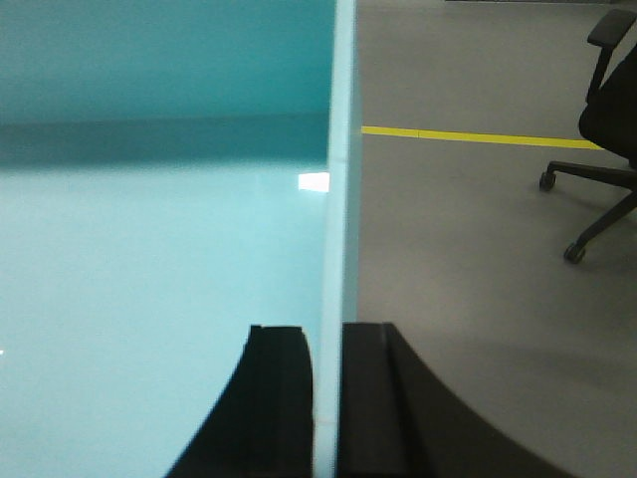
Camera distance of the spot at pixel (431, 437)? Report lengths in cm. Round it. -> 7cm
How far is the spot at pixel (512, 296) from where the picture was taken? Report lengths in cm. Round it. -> 146cm
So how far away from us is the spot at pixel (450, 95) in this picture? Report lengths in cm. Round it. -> 217cm
